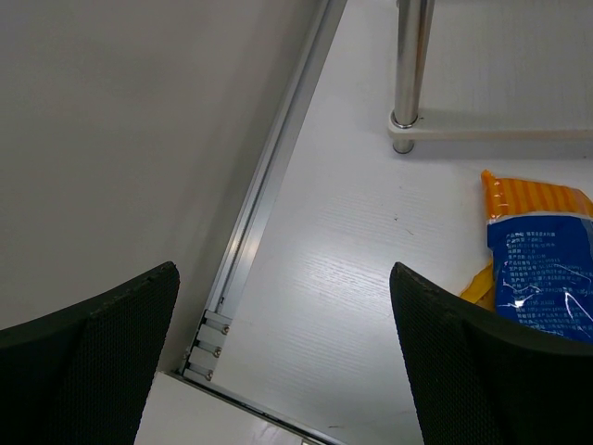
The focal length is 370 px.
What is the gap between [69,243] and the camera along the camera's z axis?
309 mm

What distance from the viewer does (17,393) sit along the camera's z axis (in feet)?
0.216

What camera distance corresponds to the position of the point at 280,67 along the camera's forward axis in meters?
0.530

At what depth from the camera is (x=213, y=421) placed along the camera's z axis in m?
0.420

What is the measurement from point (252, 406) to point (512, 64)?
47.8 cm

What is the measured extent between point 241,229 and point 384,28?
35.0 centimetres

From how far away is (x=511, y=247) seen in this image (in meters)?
0.351

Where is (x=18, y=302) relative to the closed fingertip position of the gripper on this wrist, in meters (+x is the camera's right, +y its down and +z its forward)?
(-0.210, 0.043, 0.131)

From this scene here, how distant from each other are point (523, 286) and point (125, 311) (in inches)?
13.78

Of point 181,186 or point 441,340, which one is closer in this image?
point 441,340

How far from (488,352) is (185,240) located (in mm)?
421

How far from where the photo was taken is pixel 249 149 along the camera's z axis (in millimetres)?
514

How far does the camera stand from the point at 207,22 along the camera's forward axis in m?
0.384

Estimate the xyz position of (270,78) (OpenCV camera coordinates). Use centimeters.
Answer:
(-3.8, -21.1, 51.9)

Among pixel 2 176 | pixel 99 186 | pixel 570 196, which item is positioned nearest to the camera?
pixel 2 176

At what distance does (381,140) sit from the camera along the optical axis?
1.547 feet

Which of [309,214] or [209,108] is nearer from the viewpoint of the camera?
[209,108]

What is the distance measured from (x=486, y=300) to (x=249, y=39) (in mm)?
413

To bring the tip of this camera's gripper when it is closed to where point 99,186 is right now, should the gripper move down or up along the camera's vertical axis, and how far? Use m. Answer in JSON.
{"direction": "up", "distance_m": 0.051}

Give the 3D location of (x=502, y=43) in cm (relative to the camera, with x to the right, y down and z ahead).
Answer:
(22.7, -20.1, 39.7)

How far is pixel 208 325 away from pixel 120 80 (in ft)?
0.970

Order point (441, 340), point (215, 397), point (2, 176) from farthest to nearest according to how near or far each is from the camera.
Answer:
1. point (215, 397)
2. point (2, 176)
3. point (441, 340)

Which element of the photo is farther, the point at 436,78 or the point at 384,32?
the point at 384,32

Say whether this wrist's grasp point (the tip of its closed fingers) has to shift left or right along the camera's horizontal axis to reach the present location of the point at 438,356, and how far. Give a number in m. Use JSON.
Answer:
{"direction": "right", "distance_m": 0.043}

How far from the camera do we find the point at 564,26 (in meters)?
0.386

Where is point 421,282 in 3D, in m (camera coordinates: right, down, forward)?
(0.039, 0.018, 0.115)

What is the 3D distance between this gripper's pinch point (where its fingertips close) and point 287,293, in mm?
305
